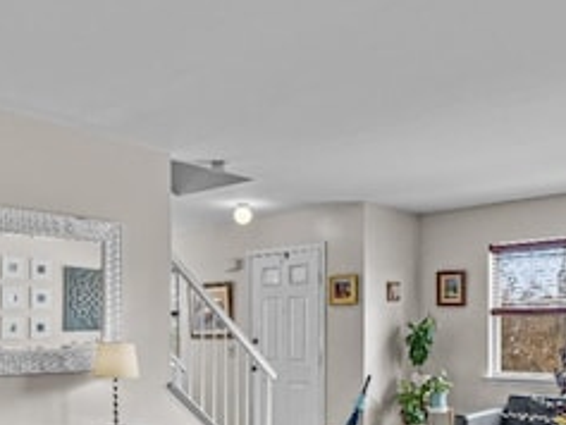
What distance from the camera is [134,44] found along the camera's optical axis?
2954 mm

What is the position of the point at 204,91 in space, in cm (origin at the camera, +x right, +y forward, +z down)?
(-38, 349, -55)

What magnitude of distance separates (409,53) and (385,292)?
351 cm

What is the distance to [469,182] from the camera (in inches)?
212

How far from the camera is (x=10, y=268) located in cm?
365

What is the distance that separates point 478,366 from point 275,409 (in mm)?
1944

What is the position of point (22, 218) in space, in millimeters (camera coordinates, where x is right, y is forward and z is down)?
(-1379, 3717, 52)

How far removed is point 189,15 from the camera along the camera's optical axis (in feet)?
8.87

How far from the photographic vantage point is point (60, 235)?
12.7 feet

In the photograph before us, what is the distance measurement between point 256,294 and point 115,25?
4.40 m

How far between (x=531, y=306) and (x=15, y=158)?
4.27 meters

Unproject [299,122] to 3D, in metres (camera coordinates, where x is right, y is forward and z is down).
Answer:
(0.09, 3.97, -0.47)

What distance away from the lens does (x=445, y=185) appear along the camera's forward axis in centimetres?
549

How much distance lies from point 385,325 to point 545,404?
157 cm

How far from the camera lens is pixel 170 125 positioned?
158 inches

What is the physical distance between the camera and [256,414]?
233 inches

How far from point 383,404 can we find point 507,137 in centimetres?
282

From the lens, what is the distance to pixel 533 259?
597cm
